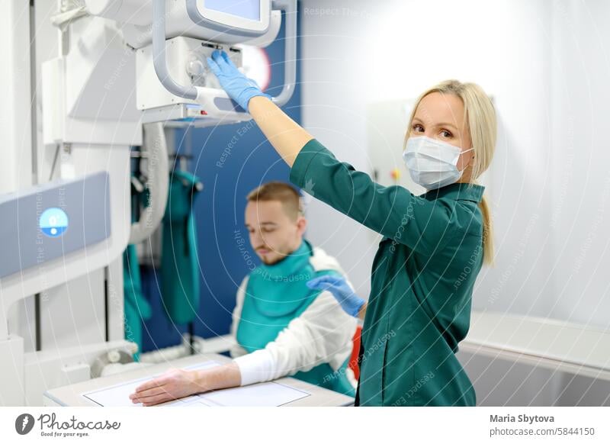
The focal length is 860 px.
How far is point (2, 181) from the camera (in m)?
2.410
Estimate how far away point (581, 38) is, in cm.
287.3
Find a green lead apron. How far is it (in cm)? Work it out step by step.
Position in the image: (133, 284)
Edge pixels: (133, 188), (135, 359)
Size in the image = √((135 − 133)² + (359 − 188)²) = 171 px
Real size ≈ 69.4 cm
Depth = focal length × real size / size in the image = 860 × 69.4 / 171 = 349.0 cm
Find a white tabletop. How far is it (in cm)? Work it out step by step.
Position in the image: (117, 379)
Edge pixels: (44, 393), (353, 400)
Size in the image = √((353 − 44)² + (400 − 393)²) = 309 px
Real size ≈ 79.9 cm
Depth = focal length × real size / size in the image = 860 × 79.9 / 309 = 222.4 cm
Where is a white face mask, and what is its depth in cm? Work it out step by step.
Position in the image: (432, 162)
Edge pixels: (405, 149), (461, 175)
Size in the image = √((461 − 405)² + (175 − 149)²) = 62 px
Real size ≈ 14.4 cm
Depth = focal length × real size / size in the image = 860 × 14.4 / 62 = 199.7 cm
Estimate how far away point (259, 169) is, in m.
4.627
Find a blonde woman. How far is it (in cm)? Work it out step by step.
Position in the image: (409, 240)
Edge pixels: (223, 54), (446, 405)
Size in the image = √((446 − 223)² + (405 − 54)²) = 416 px
Real size ≈ 96.3 cm
Depth = focal length × real size / size in the image = 860 × 96.3 / 416 = 199.1 cm
